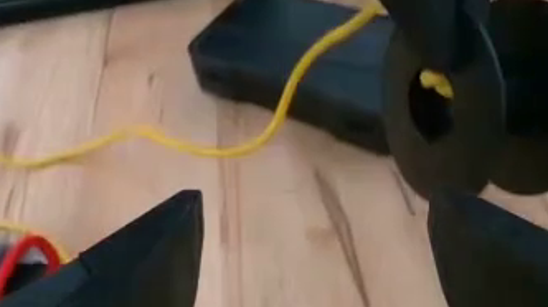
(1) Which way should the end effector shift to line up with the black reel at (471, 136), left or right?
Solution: Right
